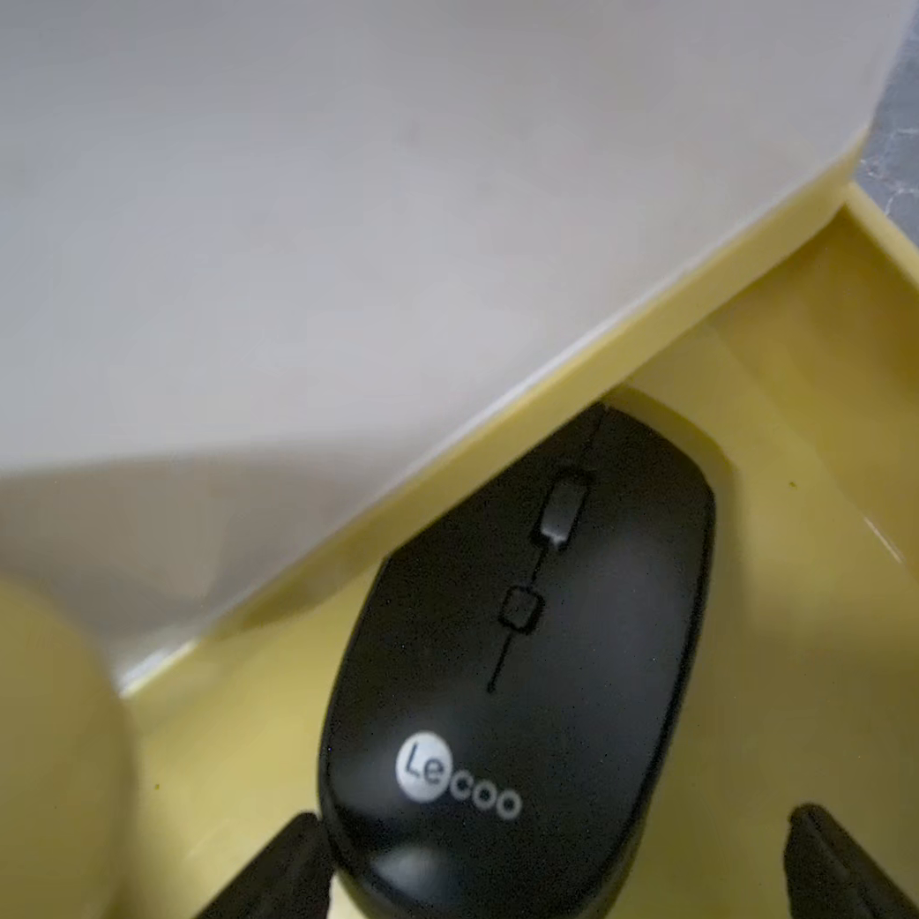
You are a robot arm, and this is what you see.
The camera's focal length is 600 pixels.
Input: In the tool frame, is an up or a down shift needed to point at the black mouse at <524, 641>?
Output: up
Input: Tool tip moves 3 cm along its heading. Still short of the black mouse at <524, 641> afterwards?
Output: no
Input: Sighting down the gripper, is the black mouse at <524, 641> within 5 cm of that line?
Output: yes
